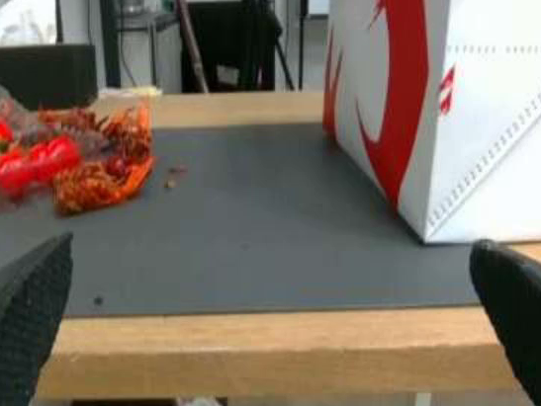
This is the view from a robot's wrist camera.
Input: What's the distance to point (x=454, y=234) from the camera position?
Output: ~326 mm
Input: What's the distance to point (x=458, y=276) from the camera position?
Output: ~293 mm
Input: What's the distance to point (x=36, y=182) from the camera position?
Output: ~408 mm
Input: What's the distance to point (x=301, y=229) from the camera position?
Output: ~353 mm
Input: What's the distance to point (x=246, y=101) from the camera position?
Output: ~792 mm
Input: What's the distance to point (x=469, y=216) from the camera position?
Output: ~325 mm
